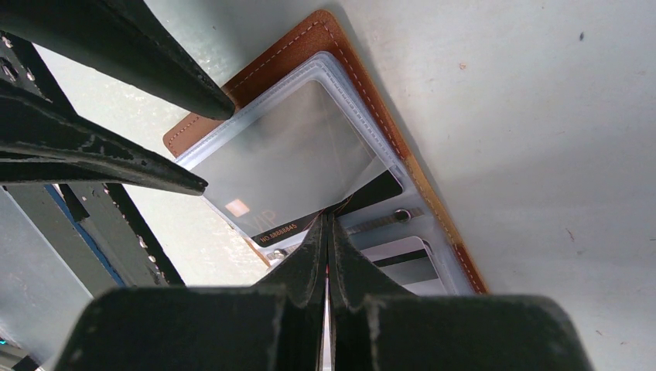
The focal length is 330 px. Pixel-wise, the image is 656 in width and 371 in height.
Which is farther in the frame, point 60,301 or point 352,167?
point 60,301

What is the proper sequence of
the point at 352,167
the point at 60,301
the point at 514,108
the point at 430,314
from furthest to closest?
the point at 60,301
the point at 352,167
the point at 514,108
the point at 430,314

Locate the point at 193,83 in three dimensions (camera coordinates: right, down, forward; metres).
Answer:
(-0.044, -0.033, 0.106)

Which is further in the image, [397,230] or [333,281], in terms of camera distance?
[397,230]

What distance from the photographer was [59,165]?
10.6 cm

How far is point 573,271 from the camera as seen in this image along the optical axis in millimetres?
122

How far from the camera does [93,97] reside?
0.572ft

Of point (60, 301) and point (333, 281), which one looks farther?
point (60, 301)

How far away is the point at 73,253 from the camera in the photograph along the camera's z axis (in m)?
0.27

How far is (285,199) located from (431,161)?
0.206 feet

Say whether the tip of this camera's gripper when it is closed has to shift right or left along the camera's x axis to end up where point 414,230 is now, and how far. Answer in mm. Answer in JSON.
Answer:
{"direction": "right", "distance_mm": 34}

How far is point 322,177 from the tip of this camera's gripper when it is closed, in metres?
0.03

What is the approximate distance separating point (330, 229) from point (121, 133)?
0.14 m

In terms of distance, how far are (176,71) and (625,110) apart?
130mm

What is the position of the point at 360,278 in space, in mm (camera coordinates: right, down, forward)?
(7, 22, 80)

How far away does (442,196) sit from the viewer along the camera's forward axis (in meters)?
0.13

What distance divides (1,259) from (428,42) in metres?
0.47

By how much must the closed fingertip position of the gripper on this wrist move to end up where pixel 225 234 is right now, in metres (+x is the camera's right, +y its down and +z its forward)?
(-0.059, 0.011, 0.041)

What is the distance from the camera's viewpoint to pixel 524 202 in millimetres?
116

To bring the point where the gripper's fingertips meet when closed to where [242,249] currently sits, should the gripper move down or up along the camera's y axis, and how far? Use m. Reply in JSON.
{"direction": "down", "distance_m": 0.020}

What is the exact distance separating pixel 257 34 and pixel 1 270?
0.44 metres

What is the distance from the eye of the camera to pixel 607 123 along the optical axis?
0.10 m

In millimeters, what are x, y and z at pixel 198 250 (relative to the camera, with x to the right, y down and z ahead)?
(-83, 41, 209)

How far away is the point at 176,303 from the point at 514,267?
13.3 centimetres

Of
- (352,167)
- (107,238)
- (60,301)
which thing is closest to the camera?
(352,167)

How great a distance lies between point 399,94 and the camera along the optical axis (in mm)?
114

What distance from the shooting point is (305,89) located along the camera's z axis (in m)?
0.11
